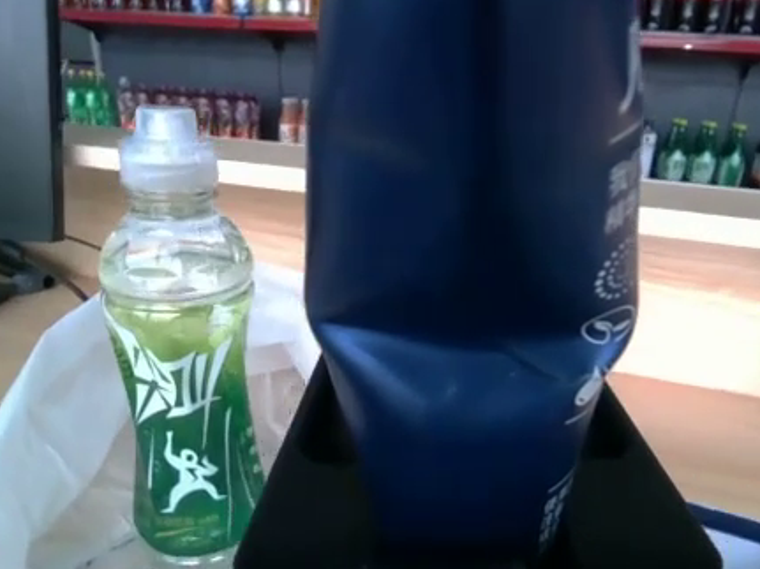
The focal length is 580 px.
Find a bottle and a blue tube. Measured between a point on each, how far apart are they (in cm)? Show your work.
Bottle: at (175, 266), depth ≈ 23.5 cm
Blue tube: at (471, 273), depth ≈ 5.2 cm
Gap in the image plane ≈ 9.9 cm
Depth gap = 23.5 − 5.2 = 18.3 cm
Total distance = √(gap in the image plane² + depth gap²) = √(9.9² + 18.3²) = 20.8 cm
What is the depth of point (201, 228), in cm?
24.3
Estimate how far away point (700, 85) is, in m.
1.798
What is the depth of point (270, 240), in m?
0.596
